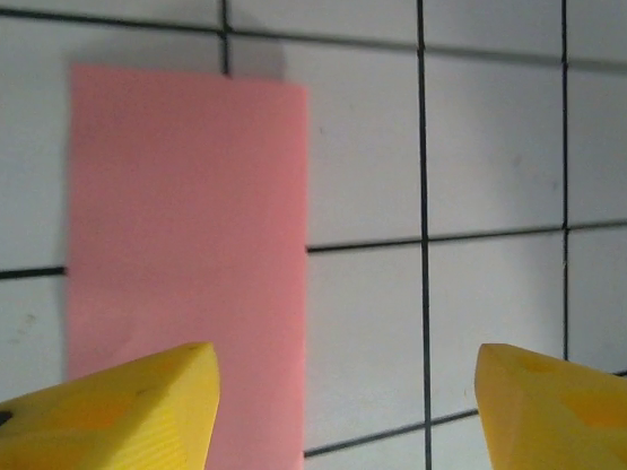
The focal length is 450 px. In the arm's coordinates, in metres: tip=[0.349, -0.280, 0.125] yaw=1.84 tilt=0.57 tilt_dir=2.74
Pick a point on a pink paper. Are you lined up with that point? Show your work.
Pink paper: pixel (188, 173)
Going straight down, the gripper lands at: (245, 270)
Error right in the picture ≈ -0.024 m
Error up in the picture ≈ 0.043 m
Picture right, in the arm's axes = (cos(yaw), sin(yaw)) = (cos(1.84), sin(1.84)) = (-0.266, 0.964)
Picture up, in the arm's axes = (-sin(yaw), cos(yaw)) = (-0.964, -0.266)
Move = error right * picture right + error up * picture up = -0.024 * (-0.266, 0.964) + 0.043 * (-0.964, -0.266) = (-0.035, -0.035) m
Target = tip + move = (0.349, -0.280) + (-0.035, -0.035) = (0.314, -0.315) m
Length of the move = sqrt((-0.035)^2 + (-0.035)^2) = 0.049 m
Lined up (within 0.02 m)? 0.049 >= 0.02, so no
